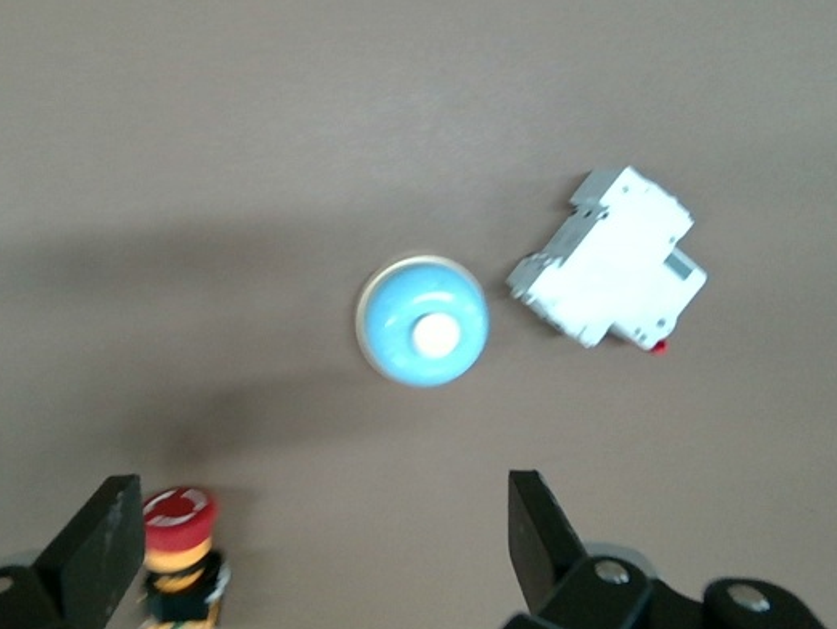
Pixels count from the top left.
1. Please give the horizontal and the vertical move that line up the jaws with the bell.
right 3.8 cm and up 1.8 cm
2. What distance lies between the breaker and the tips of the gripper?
around 18.0 cm
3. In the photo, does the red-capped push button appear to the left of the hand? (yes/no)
yes
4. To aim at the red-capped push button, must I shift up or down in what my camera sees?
down
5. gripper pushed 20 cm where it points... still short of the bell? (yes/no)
no
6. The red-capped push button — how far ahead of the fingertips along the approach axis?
around 11.1 cm
